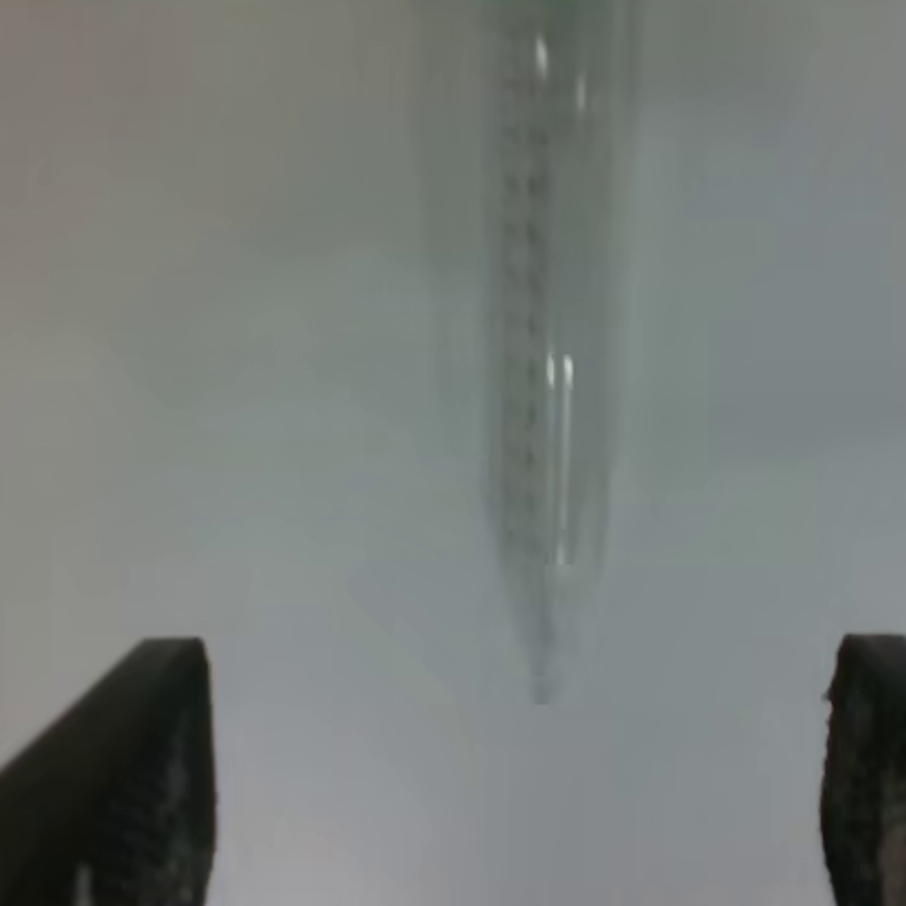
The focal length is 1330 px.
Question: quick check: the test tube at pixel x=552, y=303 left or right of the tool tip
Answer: right

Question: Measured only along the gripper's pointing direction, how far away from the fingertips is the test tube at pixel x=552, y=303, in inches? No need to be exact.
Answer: about 4 in

